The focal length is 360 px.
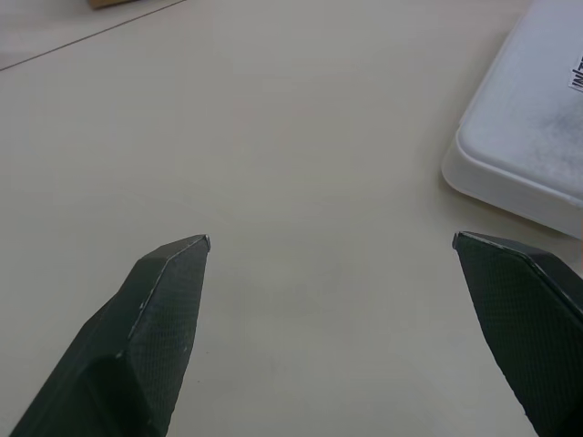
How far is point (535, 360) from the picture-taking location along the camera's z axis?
0.07m

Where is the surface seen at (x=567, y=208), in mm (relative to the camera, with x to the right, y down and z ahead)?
(123, -5, 158)

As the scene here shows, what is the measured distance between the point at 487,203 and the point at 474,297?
0.12 meters

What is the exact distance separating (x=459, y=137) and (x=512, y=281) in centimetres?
12.0

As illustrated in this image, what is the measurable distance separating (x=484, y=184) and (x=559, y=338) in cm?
12.6

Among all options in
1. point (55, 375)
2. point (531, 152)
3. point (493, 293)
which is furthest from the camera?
point (531, 152)

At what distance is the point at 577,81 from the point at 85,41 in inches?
13.22

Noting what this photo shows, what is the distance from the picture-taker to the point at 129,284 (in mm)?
67

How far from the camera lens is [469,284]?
9.4 cm

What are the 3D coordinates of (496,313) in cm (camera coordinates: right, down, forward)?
(4.6, 2.1, 8.1)

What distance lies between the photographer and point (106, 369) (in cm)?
5.5

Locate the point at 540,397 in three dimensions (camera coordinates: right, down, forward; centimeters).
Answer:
(4.6, 3.3, 6.6)

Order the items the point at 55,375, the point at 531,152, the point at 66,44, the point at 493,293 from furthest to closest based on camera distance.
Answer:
the point at 66,44
the point at 531,152
the point at 493,293
the point at 55,375

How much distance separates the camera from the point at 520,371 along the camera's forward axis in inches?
2.80

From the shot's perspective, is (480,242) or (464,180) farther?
(464,180)

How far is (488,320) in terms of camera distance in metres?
0.08

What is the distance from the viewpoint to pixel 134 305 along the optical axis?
0.204 ft

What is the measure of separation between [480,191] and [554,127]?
4.8cm

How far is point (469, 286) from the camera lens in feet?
0.31

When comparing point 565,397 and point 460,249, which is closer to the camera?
point 565,397

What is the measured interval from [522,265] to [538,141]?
13.0 cm

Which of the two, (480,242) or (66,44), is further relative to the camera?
(66,44)

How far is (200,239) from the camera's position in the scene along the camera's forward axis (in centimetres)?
9.6
